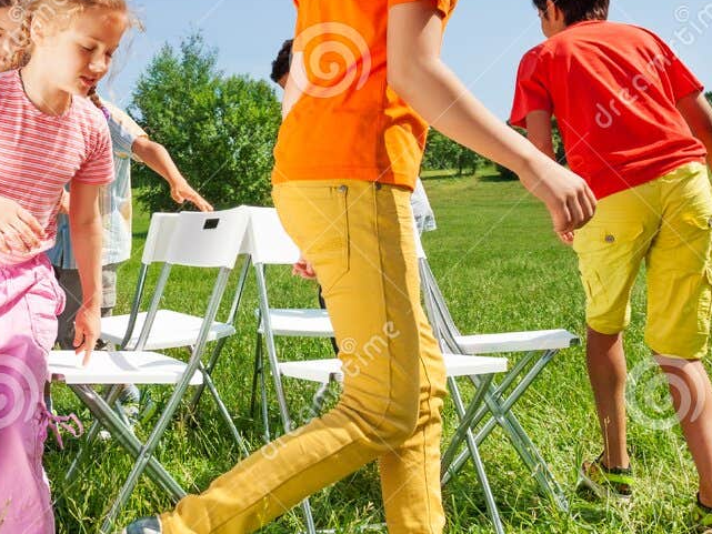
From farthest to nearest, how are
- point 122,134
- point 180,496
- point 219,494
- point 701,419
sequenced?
point 122,134
point 701,419
point 180,496
point 219,494

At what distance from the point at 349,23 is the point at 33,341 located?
114 centimetres

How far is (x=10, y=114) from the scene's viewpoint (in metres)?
2.61

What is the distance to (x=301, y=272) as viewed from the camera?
3535 mm

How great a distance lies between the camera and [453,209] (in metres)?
37.5

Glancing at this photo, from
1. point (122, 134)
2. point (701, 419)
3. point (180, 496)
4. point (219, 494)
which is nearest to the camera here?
point (219, 494)

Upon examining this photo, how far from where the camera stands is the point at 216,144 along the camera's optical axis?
40164 mm

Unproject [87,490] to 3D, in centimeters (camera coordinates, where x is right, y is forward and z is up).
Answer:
(-91, 337, -76)

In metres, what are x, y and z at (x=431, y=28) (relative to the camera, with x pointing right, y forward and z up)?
(0.16, 2.36, 0.54)

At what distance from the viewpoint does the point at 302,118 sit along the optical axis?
243 cm

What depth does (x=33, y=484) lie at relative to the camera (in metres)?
2.52

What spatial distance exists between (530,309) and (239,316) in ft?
10.3

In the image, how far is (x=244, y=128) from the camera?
42.0 metres

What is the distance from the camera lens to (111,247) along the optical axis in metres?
4.72

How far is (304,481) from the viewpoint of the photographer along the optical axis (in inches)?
92.1

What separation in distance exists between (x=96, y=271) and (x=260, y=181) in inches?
1465

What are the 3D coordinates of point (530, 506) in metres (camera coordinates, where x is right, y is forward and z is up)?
(0.61, 3.90, -0.87)

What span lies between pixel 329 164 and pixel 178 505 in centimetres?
86

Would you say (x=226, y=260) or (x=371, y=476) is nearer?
(x=226, y=260)

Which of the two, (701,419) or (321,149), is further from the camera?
(701,419)

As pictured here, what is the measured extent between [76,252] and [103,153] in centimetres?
30

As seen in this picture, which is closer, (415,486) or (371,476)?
(415,486)

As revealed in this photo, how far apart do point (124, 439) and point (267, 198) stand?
36.6m
